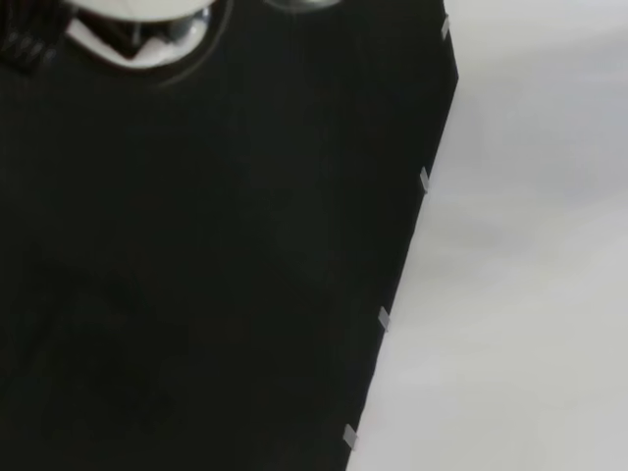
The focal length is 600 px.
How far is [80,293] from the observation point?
37.3 centimetres

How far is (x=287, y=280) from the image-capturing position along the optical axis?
1.966ft

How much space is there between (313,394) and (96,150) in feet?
1.306

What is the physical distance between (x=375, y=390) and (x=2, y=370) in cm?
56.6

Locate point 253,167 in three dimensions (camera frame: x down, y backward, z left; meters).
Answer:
(-0.062, -0.531, 0.056)

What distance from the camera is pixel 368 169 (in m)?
0.765

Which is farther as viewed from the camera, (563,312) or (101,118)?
(563,312)

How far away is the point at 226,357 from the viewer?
1.691 ft

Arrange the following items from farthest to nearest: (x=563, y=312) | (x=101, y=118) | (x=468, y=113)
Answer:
(x=468, y=113) > (x=563, y=312) > (x=101, y=118)

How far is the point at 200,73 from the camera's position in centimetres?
45.8

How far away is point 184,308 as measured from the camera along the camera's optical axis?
46.2 cm

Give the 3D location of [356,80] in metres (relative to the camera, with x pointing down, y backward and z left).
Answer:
(-0.185, -0.711, -0.047)

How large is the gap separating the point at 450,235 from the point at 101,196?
63.2cm

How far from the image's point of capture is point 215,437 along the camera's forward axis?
0.508 meters

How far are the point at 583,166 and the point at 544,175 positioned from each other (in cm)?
5.4

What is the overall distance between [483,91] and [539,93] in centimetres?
9.6

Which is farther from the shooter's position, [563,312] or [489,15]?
[489,15]

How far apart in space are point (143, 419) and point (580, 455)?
50.0 centimetres

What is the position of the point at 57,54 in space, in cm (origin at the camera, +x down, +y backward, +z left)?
(-10.4, -34.5, 14.8)

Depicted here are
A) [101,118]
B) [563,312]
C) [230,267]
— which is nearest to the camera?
[101,118]

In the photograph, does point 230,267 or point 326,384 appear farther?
point 326,384

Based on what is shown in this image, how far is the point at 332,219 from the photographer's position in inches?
26.77

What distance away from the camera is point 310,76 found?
61.1 centimetres
